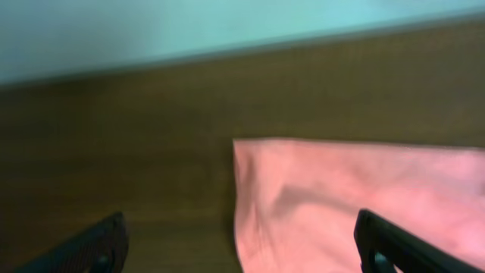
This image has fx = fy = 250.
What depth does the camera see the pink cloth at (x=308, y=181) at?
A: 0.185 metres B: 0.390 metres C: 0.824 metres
A: 0.185 metres
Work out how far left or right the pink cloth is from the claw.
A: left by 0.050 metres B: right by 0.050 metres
B: right by 0.050 metres
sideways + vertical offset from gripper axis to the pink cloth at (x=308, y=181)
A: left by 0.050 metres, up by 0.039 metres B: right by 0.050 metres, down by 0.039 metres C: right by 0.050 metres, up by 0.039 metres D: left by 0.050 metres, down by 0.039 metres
B: right by 0.050 metres, down by 0.039 metres
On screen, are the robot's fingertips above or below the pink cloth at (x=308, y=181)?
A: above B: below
B: below
